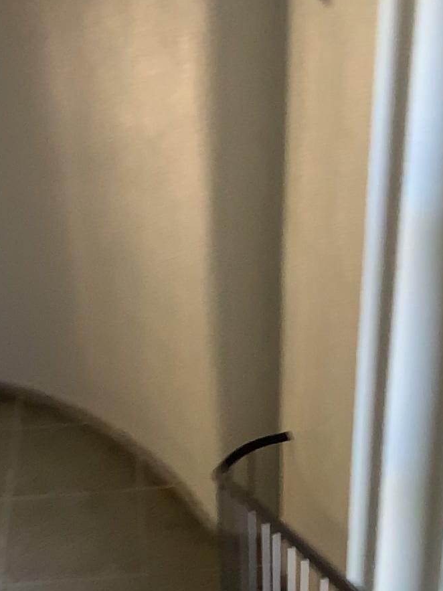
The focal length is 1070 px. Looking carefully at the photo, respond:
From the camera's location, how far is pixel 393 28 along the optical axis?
2.67 metres

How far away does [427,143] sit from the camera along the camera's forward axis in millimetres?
2768

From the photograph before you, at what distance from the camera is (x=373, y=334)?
3.08 metres

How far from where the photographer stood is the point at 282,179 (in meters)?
4.41

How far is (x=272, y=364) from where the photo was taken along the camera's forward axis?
4.98 metres

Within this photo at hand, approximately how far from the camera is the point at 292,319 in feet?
14.7

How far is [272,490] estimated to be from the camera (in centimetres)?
475

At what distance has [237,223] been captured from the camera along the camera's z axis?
4.57 m

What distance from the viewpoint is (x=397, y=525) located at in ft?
10.9
